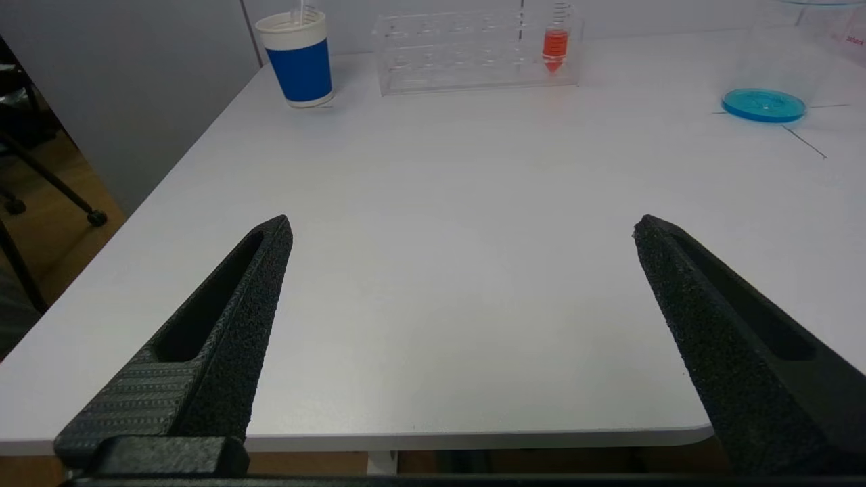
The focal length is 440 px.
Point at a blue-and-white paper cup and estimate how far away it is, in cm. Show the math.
Location: (293, 39)
Opposite edges: (272, 64), (328, 54)
Size in the image = √((328 - 272)² + (64 - 54)²) = 57 px
Real size ≈ 6.4 cm
Depth = focal length × real size / size in the image = 440 × 6.4 / 57 = 49.4 cm
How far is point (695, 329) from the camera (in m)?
0.09
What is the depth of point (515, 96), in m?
0.51
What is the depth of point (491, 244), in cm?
31.5
